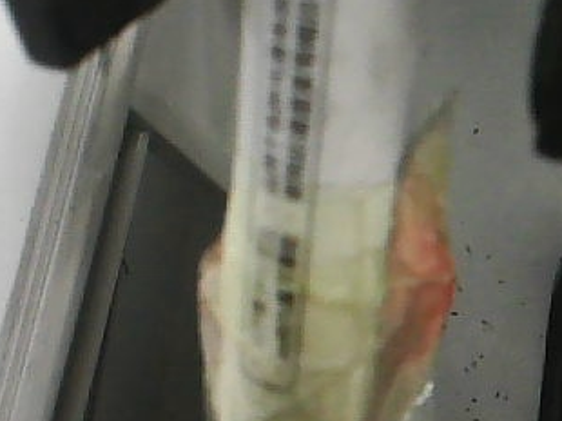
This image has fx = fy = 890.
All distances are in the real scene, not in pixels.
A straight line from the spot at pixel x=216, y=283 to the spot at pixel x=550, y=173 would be 42.6 in long.
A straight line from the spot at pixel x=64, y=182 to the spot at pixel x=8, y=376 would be 2.2 in long.
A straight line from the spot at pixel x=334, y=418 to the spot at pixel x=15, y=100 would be 7.6 in long.
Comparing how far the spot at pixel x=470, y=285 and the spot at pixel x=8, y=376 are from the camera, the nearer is the spot at pixel x=8, y=376.
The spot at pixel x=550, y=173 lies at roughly 43.8 in from the camera.
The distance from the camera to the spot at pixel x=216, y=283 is 3.4 in.
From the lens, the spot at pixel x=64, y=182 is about 10.2 in away.
